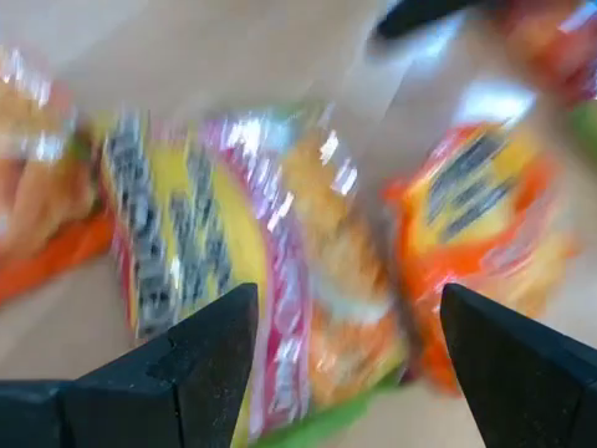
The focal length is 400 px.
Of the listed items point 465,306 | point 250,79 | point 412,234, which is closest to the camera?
point 465,306

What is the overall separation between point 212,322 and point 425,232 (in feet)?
0.41

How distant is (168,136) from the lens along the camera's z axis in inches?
5.77

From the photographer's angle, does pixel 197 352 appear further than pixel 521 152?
No

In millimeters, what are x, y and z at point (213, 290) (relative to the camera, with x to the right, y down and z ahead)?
(-28, 22, 134)

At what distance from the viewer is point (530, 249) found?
0.20 m

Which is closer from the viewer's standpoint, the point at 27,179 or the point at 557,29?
the point at 27,179

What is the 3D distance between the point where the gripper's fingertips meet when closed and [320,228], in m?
0.05

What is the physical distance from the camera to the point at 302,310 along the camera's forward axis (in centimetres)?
14.5

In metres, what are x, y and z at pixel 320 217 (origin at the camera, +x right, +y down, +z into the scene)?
(0.009, -0.003, 0.161)

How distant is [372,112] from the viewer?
0.790ft

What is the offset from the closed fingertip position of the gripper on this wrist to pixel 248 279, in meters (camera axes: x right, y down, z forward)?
(-0.031, -0.001, 0.031)

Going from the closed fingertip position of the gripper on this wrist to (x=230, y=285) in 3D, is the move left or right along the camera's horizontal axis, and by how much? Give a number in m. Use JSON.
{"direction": "left", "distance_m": 0.036}

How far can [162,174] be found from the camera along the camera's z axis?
0.14 meters

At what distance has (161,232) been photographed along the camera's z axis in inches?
5.25

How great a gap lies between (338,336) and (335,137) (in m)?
0.12

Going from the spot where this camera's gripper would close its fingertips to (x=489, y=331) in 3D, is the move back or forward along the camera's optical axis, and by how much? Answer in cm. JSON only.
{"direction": "back", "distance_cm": 2.9}

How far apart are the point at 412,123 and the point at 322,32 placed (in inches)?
3.10

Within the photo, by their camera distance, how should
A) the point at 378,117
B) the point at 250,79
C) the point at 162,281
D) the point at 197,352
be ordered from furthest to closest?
the point at 378,117 > the point at 250,79 > the point at 162,281 > the point at 197,352

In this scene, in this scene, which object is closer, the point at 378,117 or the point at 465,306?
the point at 465,306

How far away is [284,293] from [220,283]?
0.075 ft

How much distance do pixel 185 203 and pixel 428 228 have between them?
10.6 centimetres

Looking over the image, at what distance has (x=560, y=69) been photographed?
0.32 m

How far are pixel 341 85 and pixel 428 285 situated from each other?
0.431ft

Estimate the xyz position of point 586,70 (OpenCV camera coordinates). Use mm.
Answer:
(225, -120, 306)

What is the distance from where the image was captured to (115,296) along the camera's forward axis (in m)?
0.15

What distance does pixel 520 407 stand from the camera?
7.0 cm
